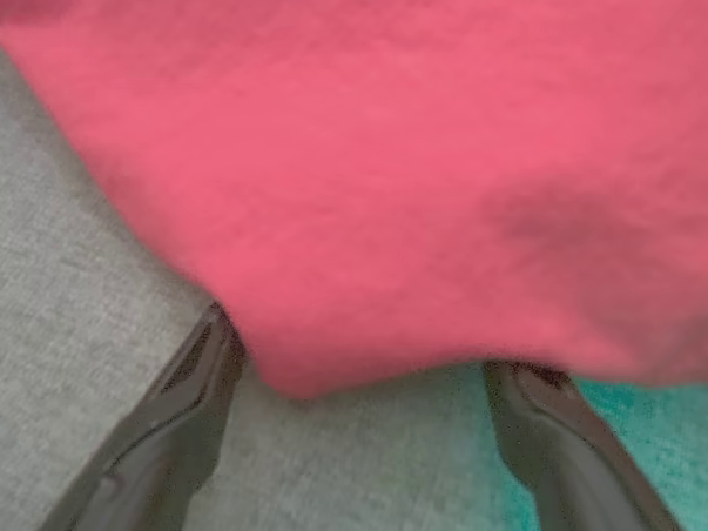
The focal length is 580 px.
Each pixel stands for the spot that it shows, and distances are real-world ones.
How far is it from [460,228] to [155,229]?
56mm

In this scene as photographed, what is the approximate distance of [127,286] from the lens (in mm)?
113

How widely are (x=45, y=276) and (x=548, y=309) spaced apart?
9.6 centimetres

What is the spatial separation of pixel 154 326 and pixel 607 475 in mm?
80

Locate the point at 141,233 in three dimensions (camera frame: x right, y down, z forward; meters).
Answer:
(-0.041, -0.006, 0.111)

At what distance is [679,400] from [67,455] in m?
0.103

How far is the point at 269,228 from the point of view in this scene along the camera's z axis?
0.098 meters

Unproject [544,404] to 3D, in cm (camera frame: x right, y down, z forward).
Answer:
(2.7, 2.0, 8.2)

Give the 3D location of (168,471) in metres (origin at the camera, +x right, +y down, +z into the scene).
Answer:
(-0.023, 0.026, 0.072)

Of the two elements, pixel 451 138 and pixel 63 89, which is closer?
pixel 451 138

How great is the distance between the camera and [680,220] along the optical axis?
8.2cm

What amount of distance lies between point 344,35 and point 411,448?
7.6cm

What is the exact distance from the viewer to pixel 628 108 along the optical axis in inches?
3.46

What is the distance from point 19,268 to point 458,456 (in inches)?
3.66

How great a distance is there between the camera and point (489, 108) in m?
0.095

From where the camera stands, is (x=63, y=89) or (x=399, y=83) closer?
(x=399, y=83)

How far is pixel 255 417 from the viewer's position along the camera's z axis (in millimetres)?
98

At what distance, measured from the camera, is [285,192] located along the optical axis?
0.325ft

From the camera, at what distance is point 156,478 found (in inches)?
2.74

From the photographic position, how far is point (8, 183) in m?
0.129

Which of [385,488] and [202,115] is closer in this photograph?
[385,488]
